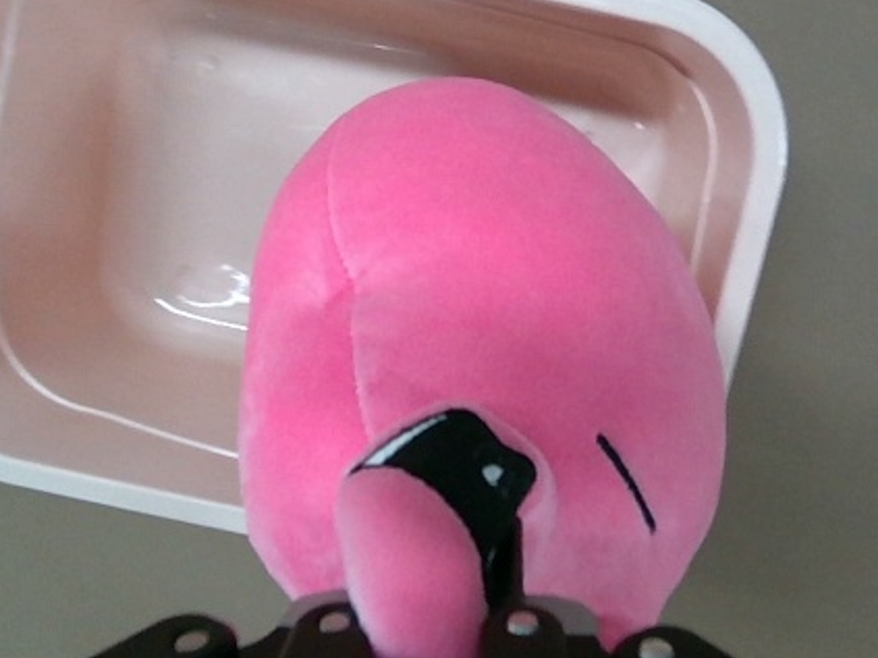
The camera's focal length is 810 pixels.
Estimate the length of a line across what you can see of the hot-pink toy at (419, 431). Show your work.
True size ~ 12.7 cm
Endpoints: (250, 527), (692, 276)
Size in the image = sqrt((692 - 250)**2 + (527 - 276)**2) = 508 px
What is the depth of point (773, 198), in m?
0.292
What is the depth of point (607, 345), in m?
0.189
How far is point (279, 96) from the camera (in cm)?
43.2
